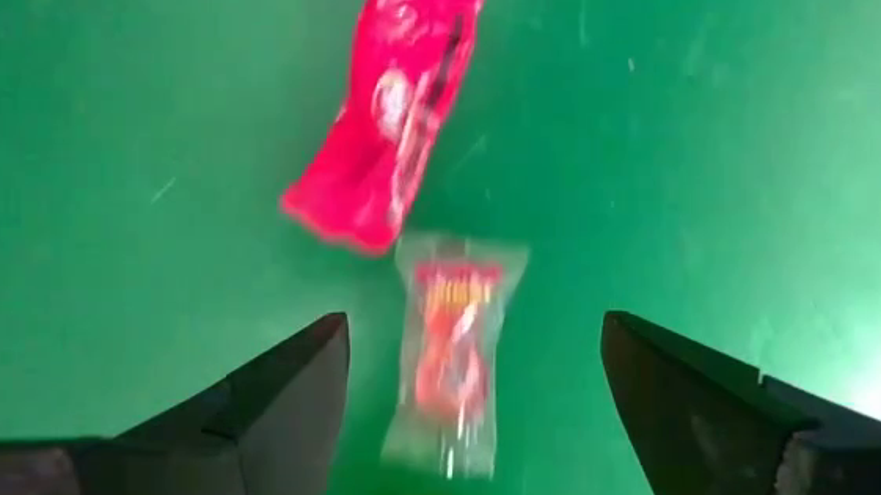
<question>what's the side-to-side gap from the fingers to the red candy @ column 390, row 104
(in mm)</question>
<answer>left: 23 millimetres</answer>
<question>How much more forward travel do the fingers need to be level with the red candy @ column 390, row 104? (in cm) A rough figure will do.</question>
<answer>4 centimetres</answer>
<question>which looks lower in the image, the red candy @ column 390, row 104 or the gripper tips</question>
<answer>the gripper tips</answer>
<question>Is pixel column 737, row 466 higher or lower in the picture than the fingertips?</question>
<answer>lower</answer>
